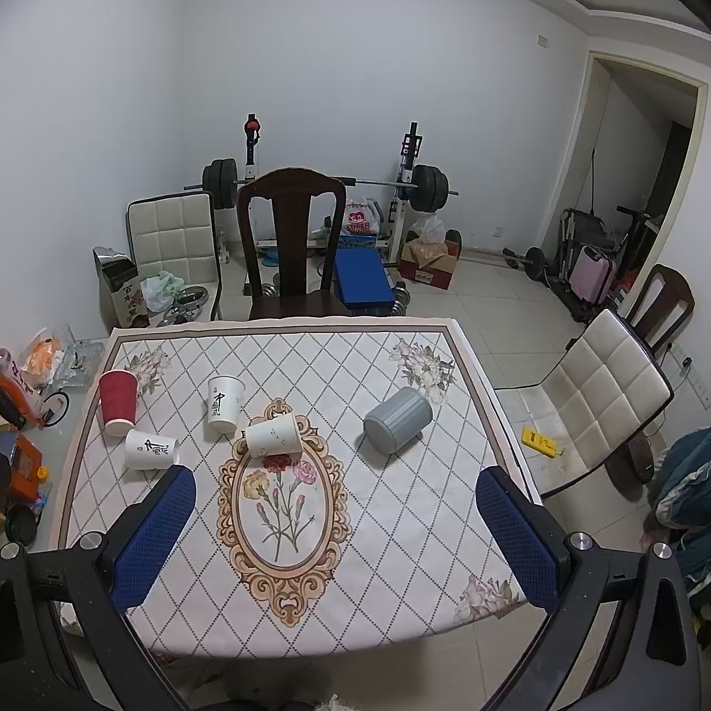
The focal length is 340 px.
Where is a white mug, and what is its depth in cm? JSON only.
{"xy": [274, 435], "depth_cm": 52.4}
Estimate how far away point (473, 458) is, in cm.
58.2
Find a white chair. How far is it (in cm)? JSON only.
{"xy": [595, 398], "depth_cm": 86.4}
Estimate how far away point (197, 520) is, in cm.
46.9
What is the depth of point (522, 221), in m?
2.405
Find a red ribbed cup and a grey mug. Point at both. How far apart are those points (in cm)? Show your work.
Red ribbed cup: pixel (117, 403), depth ≈ 52.9 cm
Grey mug: pixel (396, 420), depth ≈ 54.1 cm
Offset across the image ≈ 50.4 cm
Depth offset = 54.1 − 52.9 = 1.2 cm
Straight-line distance = √(offset across the image² + depth offset²) = √(50.4² + 1.2²) = 50.4 cm
